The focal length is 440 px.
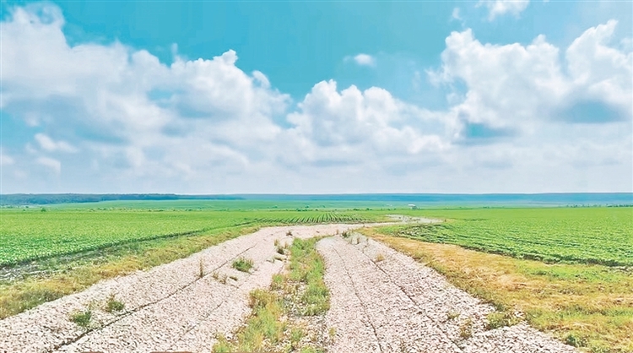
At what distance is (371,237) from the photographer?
226 ft

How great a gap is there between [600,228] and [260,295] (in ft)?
197

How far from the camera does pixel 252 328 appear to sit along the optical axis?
24.8 metres

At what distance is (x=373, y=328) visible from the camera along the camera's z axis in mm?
24750

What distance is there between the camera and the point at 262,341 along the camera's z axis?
75.4 feet

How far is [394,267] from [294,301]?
11404 mm

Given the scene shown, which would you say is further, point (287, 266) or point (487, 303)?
point (287, 266)

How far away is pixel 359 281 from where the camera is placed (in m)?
36.7

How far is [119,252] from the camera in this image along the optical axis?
40500 millimetres

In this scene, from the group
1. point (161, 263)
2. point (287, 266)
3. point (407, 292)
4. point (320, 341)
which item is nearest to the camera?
point (320, 341)

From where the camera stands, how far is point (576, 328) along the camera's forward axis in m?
18.4

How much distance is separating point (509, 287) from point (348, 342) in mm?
10736

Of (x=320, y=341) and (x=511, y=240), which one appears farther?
(x=511, y=240)

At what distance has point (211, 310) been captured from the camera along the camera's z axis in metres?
27.8

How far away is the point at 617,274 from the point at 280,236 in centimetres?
5297

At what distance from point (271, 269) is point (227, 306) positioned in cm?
1463

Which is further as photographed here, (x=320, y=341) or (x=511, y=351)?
(x=320, y=341)

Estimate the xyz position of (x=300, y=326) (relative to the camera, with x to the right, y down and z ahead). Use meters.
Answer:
(-0.97, 8.79, 25.88)

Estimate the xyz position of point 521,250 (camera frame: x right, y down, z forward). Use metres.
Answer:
(19.87, 7.17, 42.81)

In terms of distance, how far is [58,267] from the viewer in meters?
32.5

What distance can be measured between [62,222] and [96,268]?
56.5 m

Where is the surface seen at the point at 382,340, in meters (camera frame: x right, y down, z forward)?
(3.43, 8.50, 22.83)

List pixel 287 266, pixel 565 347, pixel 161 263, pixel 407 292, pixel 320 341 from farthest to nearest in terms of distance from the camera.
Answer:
1. pixel 287 266
2. pixel 161 263
3. pixel 407 292
4. pixel 320 341
5. pixel 565 347
